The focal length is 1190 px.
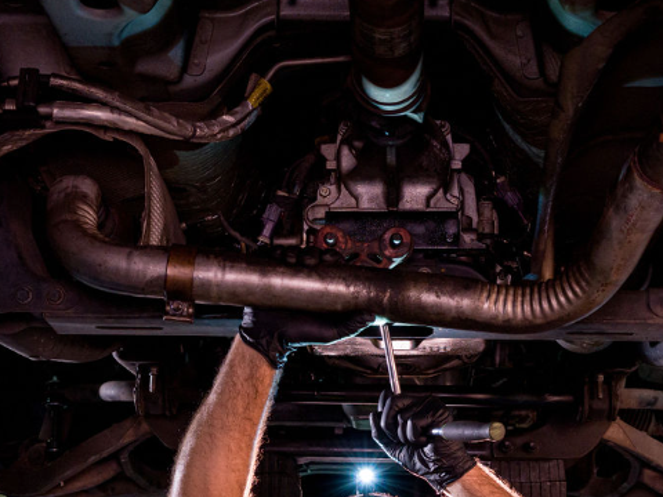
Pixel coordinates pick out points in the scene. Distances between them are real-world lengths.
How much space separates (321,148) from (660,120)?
104cm

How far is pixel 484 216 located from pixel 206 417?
1.22 metres

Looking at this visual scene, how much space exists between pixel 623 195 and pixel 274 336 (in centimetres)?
85

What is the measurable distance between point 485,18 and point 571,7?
0.98 ft

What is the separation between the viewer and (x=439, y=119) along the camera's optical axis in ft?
10.7

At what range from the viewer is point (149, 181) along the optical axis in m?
3.04

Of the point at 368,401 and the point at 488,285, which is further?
the point at 368,401

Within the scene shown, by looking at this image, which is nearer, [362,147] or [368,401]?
[362,147]

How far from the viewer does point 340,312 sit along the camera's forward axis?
282 centimetres

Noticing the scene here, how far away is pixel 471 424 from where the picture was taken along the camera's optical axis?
383 cm

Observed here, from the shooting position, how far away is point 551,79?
2.86 meters

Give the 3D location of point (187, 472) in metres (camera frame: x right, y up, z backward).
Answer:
(-0.27, -0.43, -2.24)

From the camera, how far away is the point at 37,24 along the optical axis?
9.07 ft

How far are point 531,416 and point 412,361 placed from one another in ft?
2.09

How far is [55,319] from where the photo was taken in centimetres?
320

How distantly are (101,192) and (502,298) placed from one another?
110 centimetres

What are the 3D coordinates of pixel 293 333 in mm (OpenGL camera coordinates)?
(-81, -183, -2554)

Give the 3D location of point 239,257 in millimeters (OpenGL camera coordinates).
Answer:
(-220, -24, -2885)

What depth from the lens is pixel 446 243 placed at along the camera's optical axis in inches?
126

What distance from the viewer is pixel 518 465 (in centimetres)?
400
